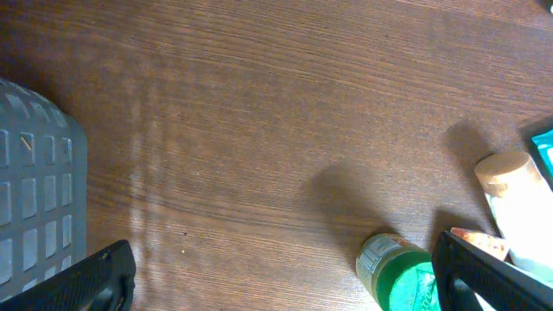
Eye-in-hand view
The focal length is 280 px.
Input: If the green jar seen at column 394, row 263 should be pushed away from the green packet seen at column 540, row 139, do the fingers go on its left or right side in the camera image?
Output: right
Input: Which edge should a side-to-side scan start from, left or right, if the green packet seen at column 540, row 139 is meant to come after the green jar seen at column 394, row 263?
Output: left
